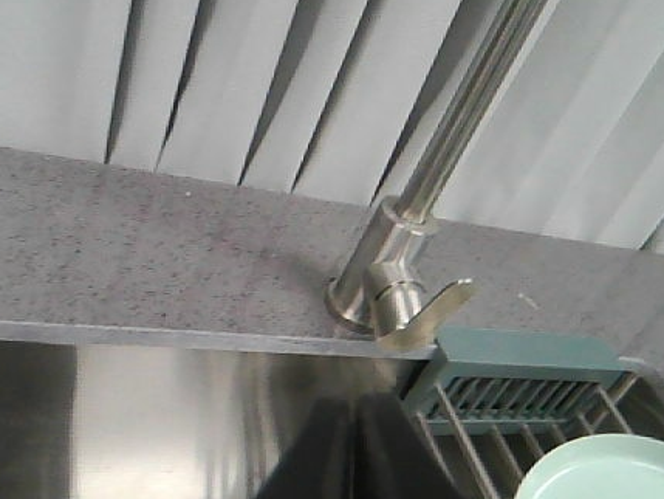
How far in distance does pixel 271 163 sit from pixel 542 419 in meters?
0.315

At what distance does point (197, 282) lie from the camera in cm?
51.3

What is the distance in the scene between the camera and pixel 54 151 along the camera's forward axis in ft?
1.899

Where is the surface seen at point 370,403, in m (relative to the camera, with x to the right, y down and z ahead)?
(0.006, 0.023, 0.113)

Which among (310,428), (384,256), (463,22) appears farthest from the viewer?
(463,22)

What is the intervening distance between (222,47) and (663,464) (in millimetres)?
458

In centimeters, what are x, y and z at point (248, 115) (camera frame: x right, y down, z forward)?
(-6.7, -10.6, 60.6)

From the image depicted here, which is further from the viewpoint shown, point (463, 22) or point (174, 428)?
point (463, 22)

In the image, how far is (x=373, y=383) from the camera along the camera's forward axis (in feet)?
1.840

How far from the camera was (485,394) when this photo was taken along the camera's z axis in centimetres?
60.7

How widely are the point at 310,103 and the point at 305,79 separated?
19 mm

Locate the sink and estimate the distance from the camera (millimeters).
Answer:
[33, 430], 472 millimeters

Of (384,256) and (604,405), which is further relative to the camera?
(604,405)

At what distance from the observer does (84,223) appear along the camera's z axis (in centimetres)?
51.5

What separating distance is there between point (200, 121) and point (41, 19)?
0.130m

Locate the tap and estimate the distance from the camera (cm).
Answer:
[410,265], 51.6 cm

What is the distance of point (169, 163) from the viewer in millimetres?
600

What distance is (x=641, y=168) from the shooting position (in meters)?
0.790

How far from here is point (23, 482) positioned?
49.0 cm
